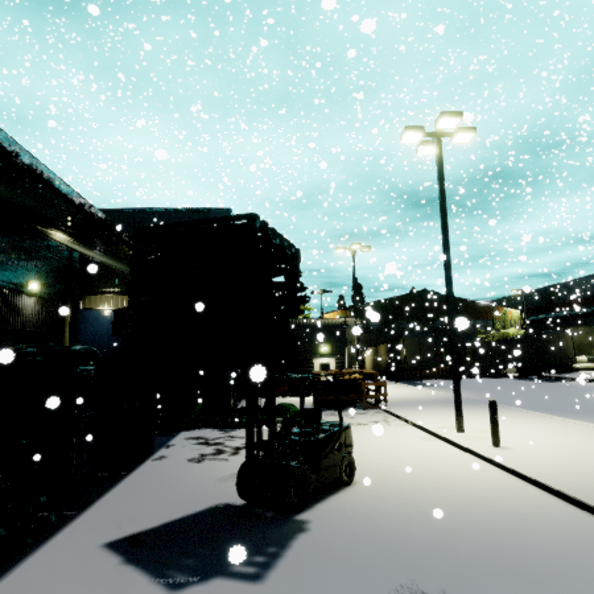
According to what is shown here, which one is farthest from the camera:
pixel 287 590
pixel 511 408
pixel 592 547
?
pixel 511 408

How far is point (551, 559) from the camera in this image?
5250 mm

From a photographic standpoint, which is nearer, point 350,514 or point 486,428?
point 350,514

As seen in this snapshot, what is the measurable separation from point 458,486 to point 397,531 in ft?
8.62

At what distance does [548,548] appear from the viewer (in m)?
5.53

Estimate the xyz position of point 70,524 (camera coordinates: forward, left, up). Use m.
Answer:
(6.89, 3.67, -3.70)

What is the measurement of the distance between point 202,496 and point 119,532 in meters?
1.82

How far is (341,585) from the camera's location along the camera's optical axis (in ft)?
15.7

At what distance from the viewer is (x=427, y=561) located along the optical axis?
528 cm

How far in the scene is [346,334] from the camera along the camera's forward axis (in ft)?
95.1

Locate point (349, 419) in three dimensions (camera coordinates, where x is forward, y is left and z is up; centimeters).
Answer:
(1729, -215, -502)

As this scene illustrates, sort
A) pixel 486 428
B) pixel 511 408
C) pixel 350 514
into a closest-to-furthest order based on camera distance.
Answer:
pixel 350 514, pixel 486 428, pixel 511 408

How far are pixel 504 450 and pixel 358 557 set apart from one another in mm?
6611

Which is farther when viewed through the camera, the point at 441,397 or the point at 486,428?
the point at 441,397

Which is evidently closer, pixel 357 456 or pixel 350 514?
pixel 350 514

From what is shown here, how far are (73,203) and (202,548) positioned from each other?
607 centimetres

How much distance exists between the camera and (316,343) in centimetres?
2900

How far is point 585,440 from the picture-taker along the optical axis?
1133 centimetres

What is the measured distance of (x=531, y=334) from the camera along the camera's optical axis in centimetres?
3707

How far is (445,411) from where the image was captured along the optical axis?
1770 cm

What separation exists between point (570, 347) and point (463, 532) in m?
35.9

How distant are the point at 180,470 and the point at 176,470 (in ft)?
0.32

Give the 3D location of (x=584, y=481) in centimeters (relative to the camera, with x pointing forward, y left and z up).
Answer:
(784, -538, -345)
